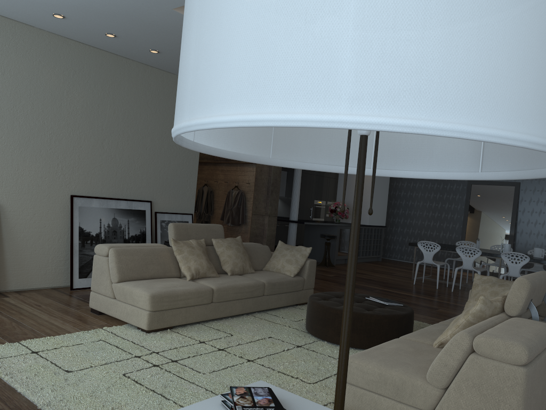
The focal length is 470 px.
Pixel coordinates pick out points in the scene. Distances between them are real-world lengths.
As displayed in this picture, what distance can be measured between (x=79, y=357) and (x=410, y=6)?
11.7 ft

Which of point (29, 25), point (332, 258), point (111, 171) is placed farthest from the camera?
point (332, 258)

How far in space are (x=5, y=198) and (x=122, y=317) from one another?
210 centimetres

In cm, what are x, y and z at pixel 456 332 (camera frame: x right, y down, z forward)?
(121, 84, 312)

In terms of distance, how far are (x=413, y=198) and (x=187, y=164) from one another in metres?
7.70

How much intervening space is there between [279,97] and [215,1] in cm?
19

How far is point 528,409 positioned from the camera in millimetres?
2315

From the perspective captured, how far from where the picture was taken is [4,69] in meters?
5.13

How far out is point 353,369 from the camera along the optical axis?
111 inches

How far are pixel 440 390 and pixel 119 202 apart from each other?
4896 millimetres

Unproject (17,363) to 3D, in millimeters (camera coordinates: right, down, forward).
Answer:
(-1737, 1077, 3220)

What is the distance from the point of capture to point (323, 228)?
430 inches

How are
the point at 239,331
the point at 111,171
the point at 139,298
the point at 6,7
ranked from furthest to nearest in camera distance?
the point at 111,171 → the point at 6,7 → the point at 239,331 → the point at 139,298

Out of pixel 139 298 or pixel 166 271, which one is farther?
pixel 166 271

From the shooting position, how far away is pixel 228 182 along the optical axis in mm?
9564

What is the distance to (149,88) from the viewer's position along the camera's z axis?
655 cm

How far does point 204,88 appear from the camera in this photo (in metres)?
0.66

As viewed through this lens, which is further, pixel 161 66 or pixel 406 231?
pixel 406 231

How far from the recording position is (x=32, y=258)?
550 cm

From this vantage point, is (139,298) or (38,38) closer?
(139,298)

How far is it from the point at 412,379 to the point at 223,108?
241 centimetres

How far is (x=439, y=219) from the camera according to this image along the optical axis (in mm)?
12415

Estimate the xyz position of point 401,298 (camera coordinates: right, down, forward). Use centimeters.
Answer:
(195, 142, 717)
